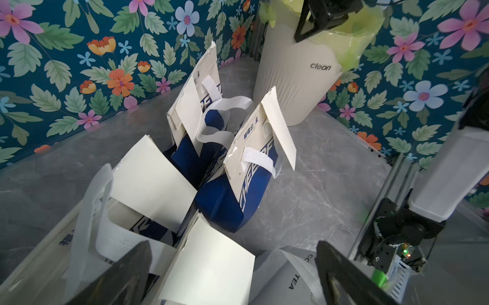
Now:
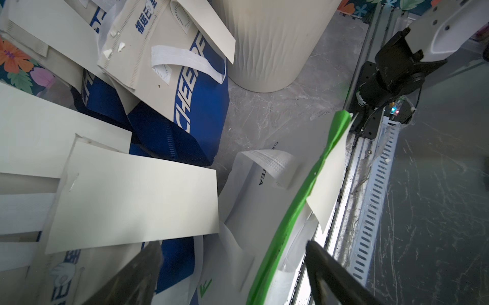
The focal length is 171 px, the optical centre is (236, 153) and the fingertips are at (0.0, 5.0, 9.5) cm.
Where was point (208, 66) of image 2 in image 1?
[271, 165]
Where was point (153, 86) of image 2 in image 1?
[237, 174]
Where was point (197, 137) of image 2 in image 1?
[244, 215]
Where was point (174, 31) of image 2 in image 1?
[258, 137]
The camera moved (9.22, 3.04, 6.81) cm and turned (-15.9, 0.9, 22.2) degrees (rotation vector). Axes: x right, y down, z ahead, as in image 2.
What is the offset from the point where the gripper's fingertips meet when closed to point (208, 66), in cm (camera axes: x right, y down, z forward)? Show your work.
Same point in image 1: (271, 165)
Lens distortion: small
With the camera's turn undone = (271, 165) rotated by (15.9, -0.9, -22.2) degrees = (262, 104)
Disparity in x = 262 - 208 = 54 px
Pixels from centre = 262 - 236 = 26 px
Depth = (focal length * move right - pixels from centre * move ahead) / disparity = (171 * 9.22 - 26 * 6.81) / 54 = (1576.62 - 177.06) / 54 = 1399.56 / 54 = 25.9 cm
Right of the camera ≈ -4.2 cm
Down from the camera ≈ -12.3 cm
From the fingertips = (right, down, depth) - fingertips = (-4.2, -12.3, 25.9) - (0.0, 5.0, 9.5) = (-4.2, -17.3, 16.4) cm
Between the fingers? no
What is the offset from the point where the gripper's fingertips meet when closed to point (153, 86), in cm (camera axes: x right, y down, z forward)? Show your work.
Same point in image 1: (237, 174)
Lens distortion: small
With the camera's turn undone = (237, 174) rotated by (15.9, -0.9, -22.2) degrees = (233, 126)
Disparity in x = 233 - 153 = 80 px
Pixels from centre = 233 - 236 = -3 px
Depth = (focal length * move right - pixels from centre * move ahead) / disparity = (171 * 9.22 - (-3) * 6.81) / 80 = (1576.62 - (-20.43)) / 80 = 1597.05 / 80 = 20.0 cm
Right of the camera ≈ -9.6 cm
Down from the camera ≈ -7.3 cm
From the fingertips = (right, down, depth) - fingertips = (-9.6, -7.3, 20.0) - (0.0, 5.0, 9.5) = (-9.6, -12.3, 10.5) cm
Between the fingers? no
